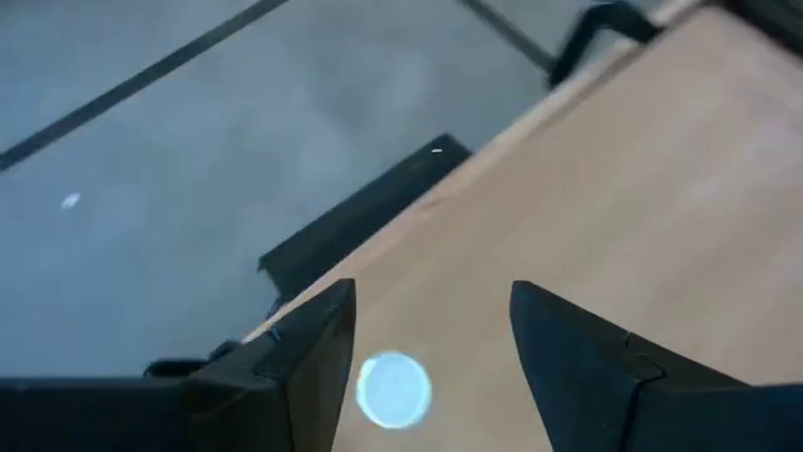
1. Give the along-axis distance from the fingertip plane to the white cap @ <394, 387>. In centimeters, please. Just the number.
2.5
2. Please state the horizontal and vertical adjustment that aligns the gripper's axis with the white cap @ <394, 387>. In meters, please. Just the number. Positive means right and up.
(-0.014, -0.051)
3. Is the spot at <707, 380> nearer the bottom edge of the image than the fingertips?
yes
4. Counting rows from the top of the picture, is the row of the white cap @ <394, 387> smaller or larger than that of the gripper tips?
larger
